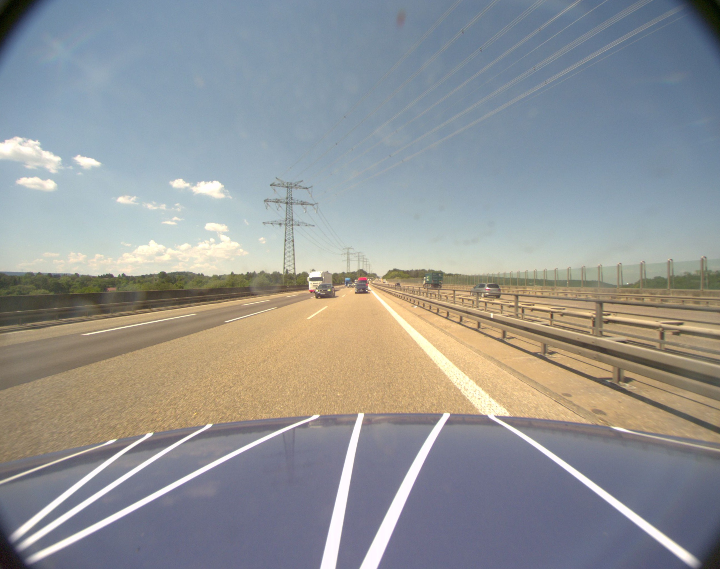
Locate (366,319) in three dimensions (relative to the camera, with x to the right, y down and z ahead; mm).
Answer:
(240, 1435, 11286)

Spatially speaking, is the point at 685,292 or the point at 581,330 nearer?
the point at 581,330

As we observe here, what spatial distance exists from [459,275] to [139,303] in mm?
64532

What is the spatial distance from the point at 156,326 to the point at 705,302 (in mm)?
33545

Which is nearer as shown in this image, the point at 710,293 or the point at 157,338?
the point at 157,338

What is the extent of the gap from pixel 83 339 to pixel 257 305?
40.7 ft

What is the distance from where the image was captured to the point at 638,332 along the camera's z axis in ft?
16.1

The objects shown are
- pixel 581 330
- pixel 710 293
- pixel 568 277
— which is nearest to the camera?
pixel 581 330

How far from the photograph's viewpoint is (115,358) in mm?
6288

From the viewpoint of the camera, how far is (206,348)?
7.08 meters

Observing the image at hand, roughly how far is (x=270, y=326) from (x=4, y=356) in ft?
22.8

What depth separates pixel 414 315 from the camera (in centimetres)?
1206

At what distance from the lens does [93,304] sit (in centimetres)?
1484

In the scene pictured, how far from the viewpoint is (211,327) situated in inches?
423

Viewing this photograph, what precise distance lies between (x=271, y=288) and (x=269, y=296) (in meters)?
8.31

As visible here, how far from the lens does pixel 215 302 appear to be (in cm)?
2455

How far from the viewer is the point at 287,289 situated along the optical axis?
1893 inches

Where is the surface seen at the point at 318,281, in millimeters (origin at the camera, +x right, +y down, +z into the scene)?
(-7577, -1110, 44896)

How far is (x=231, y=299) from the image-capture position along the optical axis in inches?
1128

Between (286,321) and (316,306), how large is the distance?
22.8ft

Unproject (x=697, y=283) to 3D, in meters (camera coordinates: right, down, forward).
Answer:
(24.83, -0.30, 18.66)

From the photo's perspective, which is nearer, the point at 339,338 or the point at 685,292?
the point at 339,338

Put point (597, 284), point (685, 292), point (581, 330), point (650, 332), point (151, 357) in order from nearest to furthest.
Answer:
point (650, 332) < point (151, 357) < point (581, 330) < point (685, 292) < point (597, 284)
